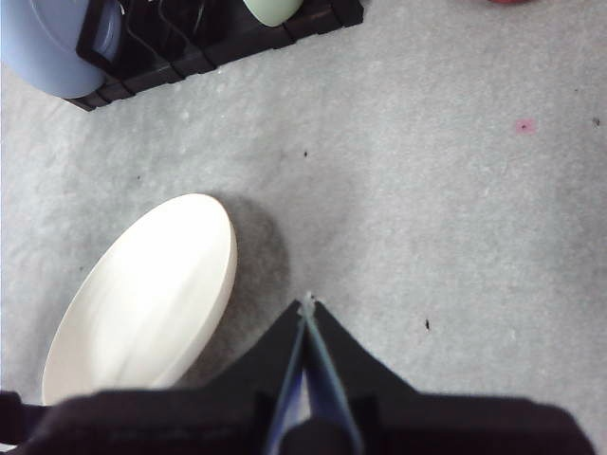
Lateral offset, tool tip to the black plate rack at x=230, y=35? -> 76 mm left.
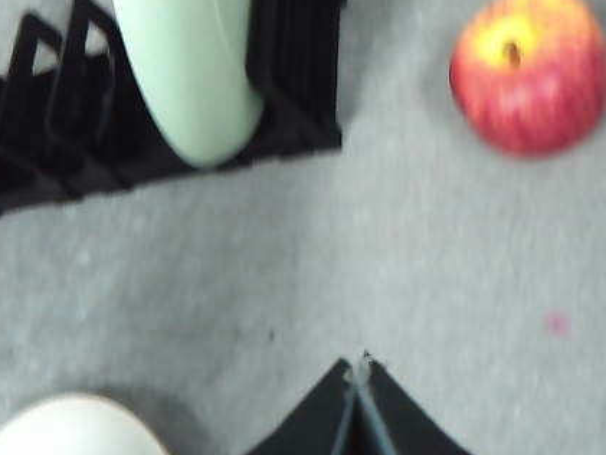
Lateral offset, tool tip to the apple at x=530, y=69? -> 74 mm right.
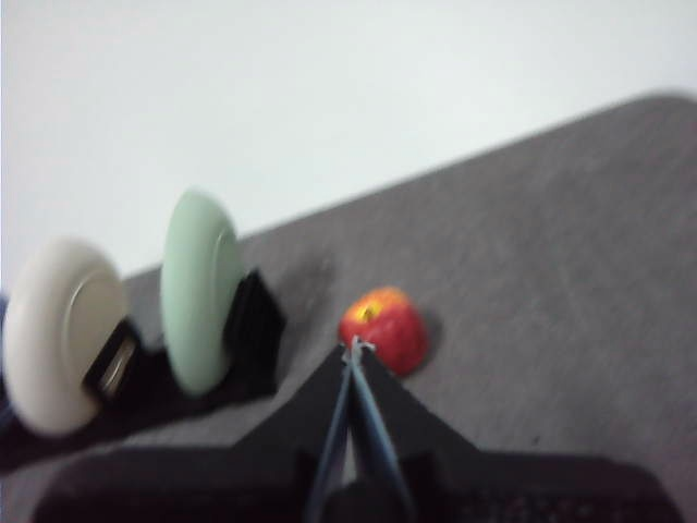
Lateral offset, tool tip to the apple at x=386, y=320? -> 24 mm right.
